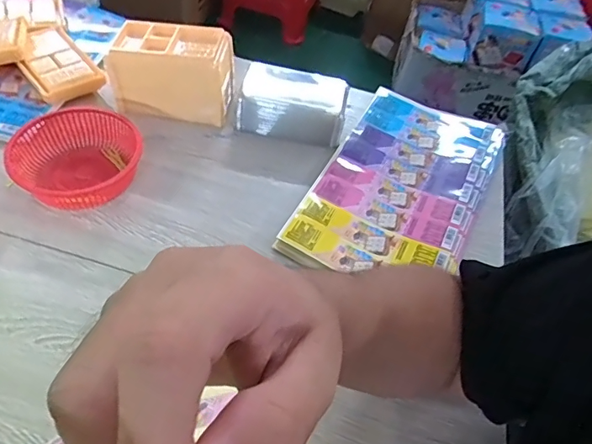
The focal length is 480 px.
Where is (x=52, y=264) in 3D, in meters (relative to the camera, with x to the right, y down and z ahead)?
(-0.244, 0.043, 0.478)

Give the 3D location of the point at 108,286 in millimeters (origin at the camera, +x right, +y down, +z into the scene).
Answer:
(-182, 62, 462)

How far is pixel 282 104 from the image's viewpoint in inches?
23.17

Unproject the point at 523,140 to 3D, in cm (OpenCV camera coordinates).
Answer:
(33.4, -12.1, 70.1)

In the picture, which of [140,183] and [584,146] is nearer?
[140,183]

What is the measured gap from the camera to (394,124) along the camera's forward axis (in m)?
0.666

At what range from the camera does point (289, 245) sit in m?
0.505

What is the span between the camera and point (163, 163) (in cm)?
58.1

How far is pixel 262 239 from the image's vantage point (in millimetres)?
521

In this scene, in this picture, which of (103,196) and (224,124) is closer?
(103,196)

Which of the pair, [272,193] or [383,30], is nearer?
[272,193]

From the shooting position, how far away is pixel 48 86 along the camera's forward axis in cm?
61.0

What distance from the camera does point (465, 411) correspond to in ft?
1.395

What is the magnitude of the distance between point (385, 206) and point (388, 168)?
6.4 cm

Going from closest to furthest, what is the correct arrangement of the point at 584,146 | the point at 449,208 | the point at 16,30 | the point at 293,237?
the point at 293,237 → the point at 449,208 → the point at 16,30 → the point at 584,146

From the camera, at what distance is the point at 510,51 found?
1.295m

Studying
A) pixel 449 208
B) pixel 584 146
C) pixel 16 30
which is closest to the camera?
pixel 449 208

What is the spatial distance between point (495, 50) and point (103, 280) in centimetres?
130.3

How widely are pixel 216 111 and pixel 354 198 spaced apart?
0.213 metres

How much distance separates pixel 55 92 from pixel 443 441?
23.30 inches

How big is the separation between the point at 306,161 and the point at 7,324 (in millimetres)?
367

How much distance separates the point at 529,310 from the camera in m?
0.327

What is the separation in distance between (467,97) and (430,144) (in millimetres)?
1023
